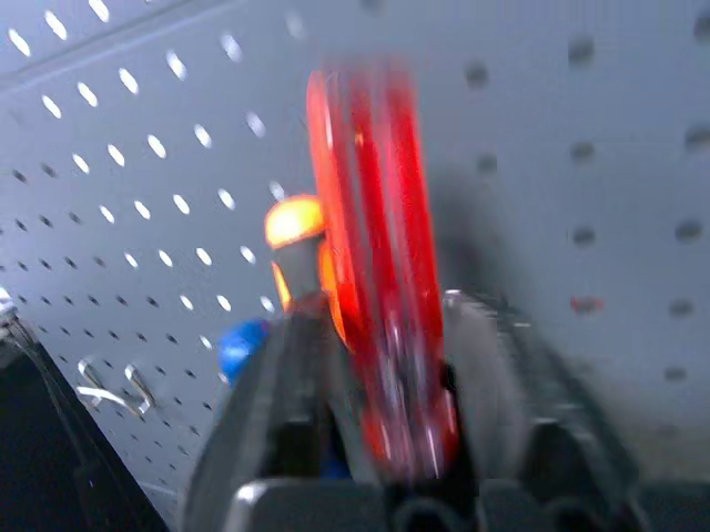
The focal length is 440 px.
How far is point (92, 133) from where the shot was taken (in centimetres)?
17.5

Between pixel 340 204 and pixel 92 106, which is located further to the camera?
pixel 92 106

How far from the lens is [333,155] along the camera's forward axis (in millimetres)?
80

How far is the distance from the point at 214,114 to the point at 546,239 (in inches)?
4.59

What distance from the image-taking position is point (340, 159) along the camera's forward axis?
0.261 feet

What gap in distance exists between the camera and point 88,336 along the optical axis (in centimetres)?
26.1

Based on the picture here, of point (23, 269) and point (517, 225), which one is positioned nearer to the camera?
point (517, 225)

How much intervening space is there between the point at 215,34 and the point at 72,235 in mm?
136

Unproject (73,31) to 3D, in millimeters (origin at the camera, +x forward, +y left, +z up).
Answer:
(154, 101, 85)

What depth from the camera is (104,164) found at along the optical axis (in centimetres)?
18.1

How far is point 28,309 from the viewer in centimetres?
27.5

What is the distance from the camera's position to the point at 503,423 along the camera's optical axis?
70mm

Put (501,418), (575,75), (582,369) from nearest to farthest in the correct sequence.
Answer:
(501,418) → (575,75) → (582,369)

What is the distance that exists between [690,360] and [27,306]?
34.1 centimetres

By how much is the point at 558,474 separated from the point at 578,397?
0.01 metres

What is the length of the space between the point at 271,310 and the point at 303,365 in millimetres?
106

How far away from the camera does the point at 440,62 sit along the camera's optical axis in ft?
0.39

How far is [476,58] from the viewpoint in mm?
116

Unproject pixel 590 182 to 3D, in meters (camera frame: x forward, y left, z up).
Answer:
(0.121, -0.065, 0.024)

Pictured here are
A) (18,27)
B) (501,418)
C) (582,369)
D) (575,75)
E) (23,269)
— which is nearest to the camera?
(501,418)

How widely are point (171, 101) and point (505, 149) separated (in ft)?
0.38

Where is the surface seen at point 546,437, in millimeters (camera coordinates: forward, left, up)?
(62, -28, -24)

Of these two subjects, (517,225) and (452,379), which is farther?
(517,225)
